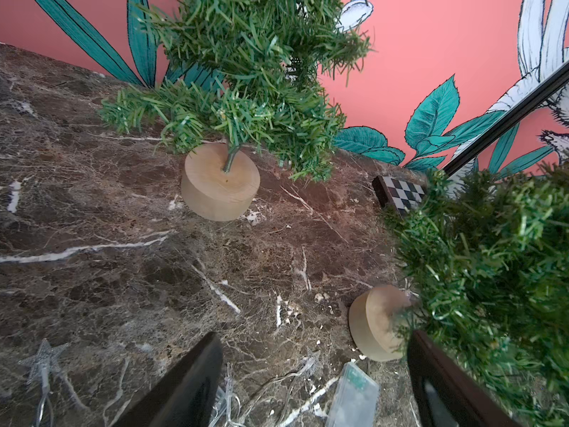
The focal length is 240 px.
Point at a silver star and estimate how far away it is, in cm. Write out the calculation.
Position in the image: (42, 362)
Endpoints: (37, 351), (57, 373)
Apparent size = √((57 - 37)² + (373 - 351)²) = 30 px
True size ≈ 2.5 cm
Depth = focal length × true size / apparent size = 240 × 2.5 / 30 = 20.0 cm
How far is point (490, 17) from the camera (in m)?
0.517
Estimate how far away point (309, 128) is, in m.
0.213
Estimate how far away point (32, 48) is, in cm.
37.4
